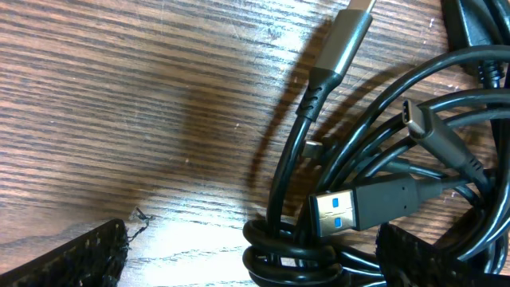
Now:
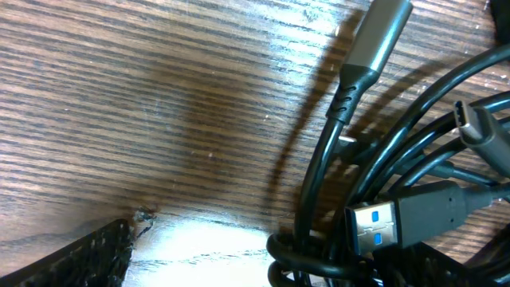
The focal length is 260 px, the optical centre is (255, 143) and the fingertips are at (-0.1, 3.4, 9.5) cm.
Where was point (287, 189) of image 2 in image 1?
[259, 190]
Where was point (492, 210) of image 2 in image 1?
[446, 205]
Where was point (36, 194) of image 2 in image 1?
[25, 199]
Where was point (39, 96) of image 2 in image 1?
[26, 110]
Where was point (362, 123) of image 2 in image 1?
[324, 129]
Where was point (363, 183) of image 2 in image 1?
[328, 174]
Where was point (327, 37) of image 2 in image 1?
[290, 53]
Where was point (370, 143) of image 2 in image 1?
[332, 145]
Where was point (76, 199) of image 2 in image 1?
[63, 204]
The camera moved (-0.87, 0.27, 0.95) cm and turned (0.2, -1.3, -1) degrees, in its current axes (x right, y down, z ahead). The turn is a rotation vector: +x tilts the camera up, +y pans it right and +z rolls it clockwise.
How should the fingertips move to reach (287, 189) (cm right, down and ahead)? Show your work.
Same point in image 1: (259, 190)
Lens distortion: small
With the camera's turn undone = (259, 190) rotated by (-0.2, 1.3, 1) degrees = (264, 191)
Disparity in x = 264 - 287 = -23 px
Pixels from centre = 264 - 255 = 9 px
Depth = (focal length * move right - pixels from centre * move ahead) / disparity = (260 * (-0.87) - 9 * 0.95) / (-23) = (-226.2 - 8.55) / (-23) = -234.75 / (-23) = 10.2 cm
Right of the camera = (x - centre x) * depth / focal length = (287 - 255) * 10.2 / 260 = 1.3 cm
Down from the camera = (y - centre y) * depth / focal length = (189 - 143) * 10.2 / 260 = 1.8 cm
From the fingertips = (right, down, depth) - fingertips = (1.3, 1.8, 10.2) - (-0.1, 3.4, 9.5) = (1.4, -1.6, 0.7) cm
Is that point where the fingertips would close? maybe
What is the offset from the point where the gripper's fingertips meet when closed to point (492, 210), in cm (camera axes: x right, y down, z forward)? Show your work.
Same point in image 1: (446, 205)
Lens distortion: small
With the camera's turn undone = (446, 205) rotated by (-0.2, 1.3, 1) degrees = (454, 210)
Disparity in x = 454 - 492 = -38 px
Pixels from centre = 454 - 255 = 199 px
Depth = (focal length * move right - pixels from centre * move ahead) / disparity = (260 * (-0.87) - 199 * 0.95) / (-38) = (-226.2 - 189.05) / (-38) = -415.25 / (-38) = 10.9 cm
Right of the camera: about 10.1 cm
Down from the camera: about 2.8 cm
From the fingertips = (right, down, depth) - fingertips = (10.1, 2.8, 10.9) - (-0.1, 3.4, 9.5) = (10.2, -0.6, 1.4) cm
Is that point where the fingertips would close? no
